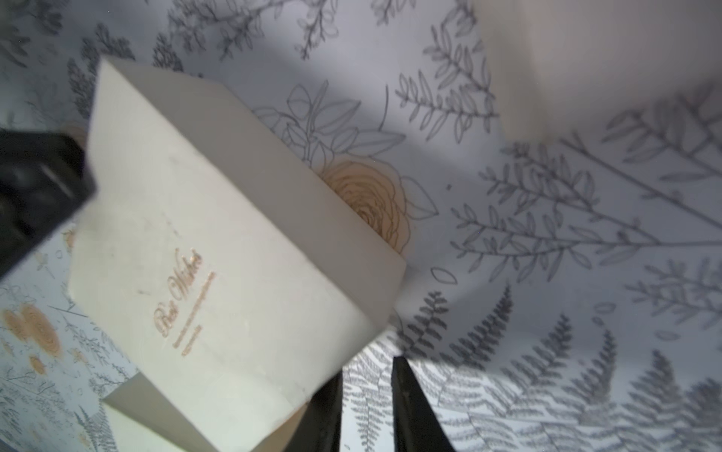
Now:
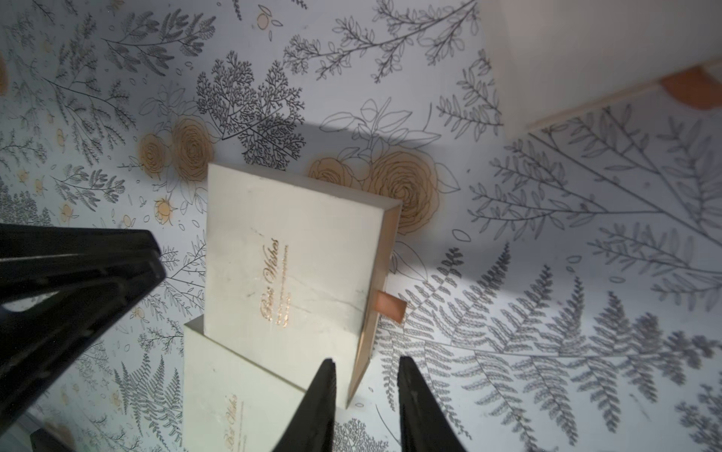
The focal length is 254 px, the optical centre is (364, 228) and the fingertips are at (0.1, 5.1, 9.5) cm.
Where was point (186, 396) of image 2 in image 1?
out of view
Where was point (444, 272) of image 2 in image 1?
[423, 322]
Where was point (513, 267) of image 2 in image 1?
[516, 317]
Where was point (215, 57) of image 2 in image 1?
[81, 34]
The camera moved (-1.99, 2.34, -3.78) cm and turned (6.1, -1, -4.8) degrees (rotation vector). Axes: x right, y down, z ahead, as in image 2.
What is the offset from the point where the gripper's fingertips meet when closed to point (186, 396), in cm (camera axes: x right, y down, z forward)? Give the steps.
Match in image 1: out of view, so can't triangulate
Estimated depth ≈ 16.0 cm
Right of the camera ≈ -11.3 cm
Down from the camera ≈ 9.9 cm
Offset = (right, down, depth) − fingertips = (-11.3, 9.9, 16.0) − (0.1, 5.1, 9.5) = (-11.4, 4.8, 6.5) cm
Between the fingers? no
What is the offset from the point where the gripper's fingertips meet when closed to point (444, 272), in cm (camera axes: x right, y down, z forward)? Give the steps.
Match in image 1: (423, 322)
Lens distortion: small
Without the rotation = (423, 322) rotated by (-6.1, 1, 4.8) degrees = (421, 360)
Parallax in y = 360 − 272 = 88 px
Pixels from centre = 360 − 228 = 132 px
Depth = (focal length × move down − pixels from centre × move ahead) ÷ parallax = (254 × 2.34 − 132 × (-3.78)) ÷ 88 = (594.36 − (-498.96)) ÷ 88 = 1093.32 ÷ 88 = 12.4 cm
Right of the camera = (x − centre x) × depth ÷ focal length = (444 − 364) × 12.4 ÷ 254 = 3.9 cm
Down from the camera = (y − centre y) × depth ÷ focal length = (272 − 228) × 12.4 ÷ 254 = 2.1 cm
Offset = (right, down, depth) − fingertips = (3.9, 2.1, 12.4) − (0.1, 5.1, 9.5) = (3.8, -3.0, 2.9) cm
Between the fingers? no
